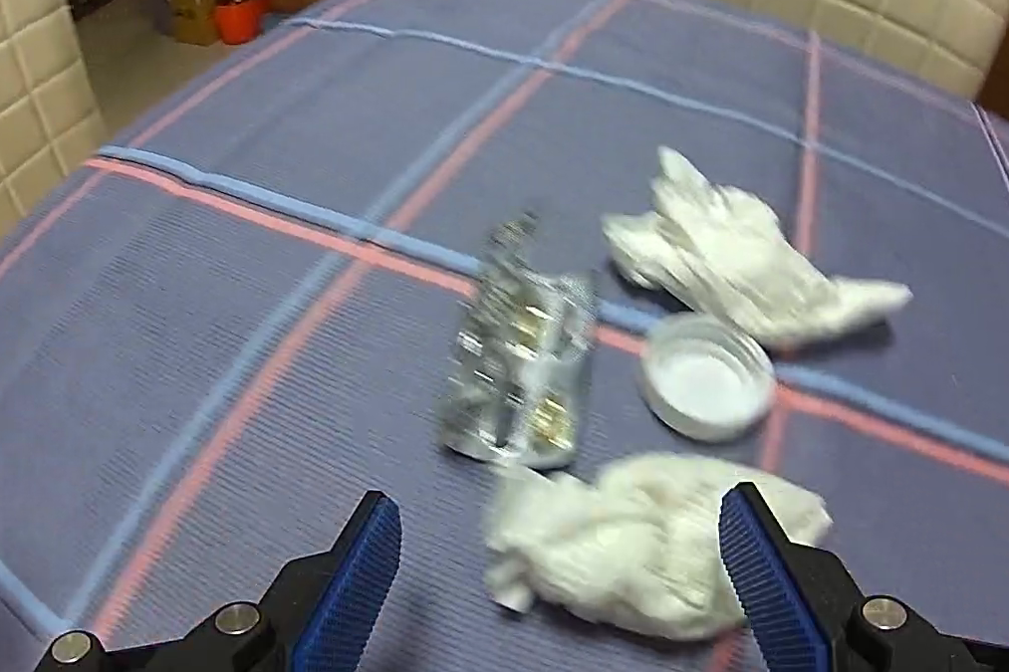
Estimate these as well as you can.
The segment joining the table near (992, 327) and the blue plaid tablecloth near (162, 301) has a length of 33.8 centimeters.
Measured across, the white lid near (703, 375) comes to 4.2 centimeters.
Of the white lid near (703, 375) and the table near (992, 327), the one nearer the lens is the white lid.
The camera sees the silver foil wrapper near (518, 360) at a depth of 17.4 centimeters.
